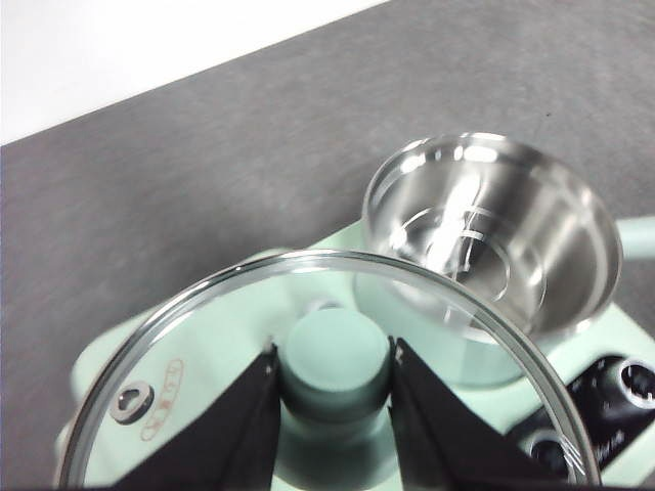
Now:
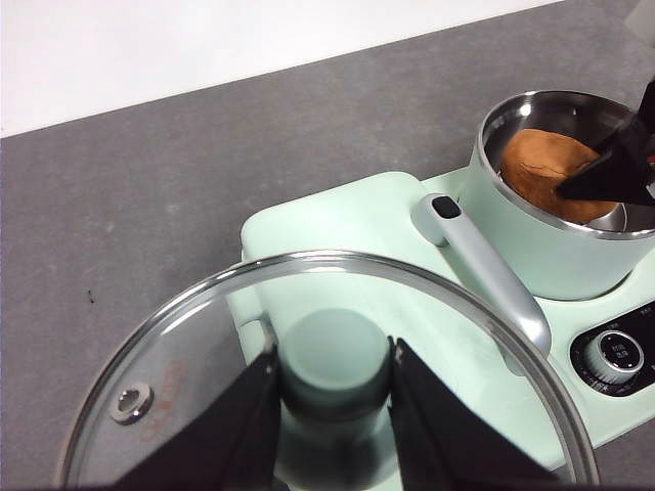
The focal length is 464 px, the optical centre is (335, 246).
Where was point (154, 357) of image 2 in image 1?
moved
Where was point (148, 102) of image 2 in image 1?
out of view
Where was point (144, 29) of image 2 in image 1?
out of view
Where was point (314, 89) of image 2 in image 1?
[177, 119]
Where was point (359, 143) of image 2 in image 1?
[238, 187]
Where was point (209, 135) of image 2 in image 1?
[44, 200]
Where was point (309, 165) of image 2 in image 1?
[178, 225]
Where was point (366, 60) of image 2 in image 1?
[237, 74]
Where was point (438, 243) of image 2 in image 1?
hidden
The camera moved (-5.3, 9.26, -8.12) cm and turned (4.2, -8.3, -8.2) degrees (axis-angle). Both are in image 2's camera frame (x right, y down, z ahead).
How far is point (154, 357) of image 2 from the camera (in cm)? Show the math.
In image 1: it moved, so can't triangulate
Depth ~ 16.1 cm
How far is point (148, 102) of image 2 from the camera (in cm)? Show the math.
In image 1: out of view, so can't triangulate
Depth ~ 61.7 cm
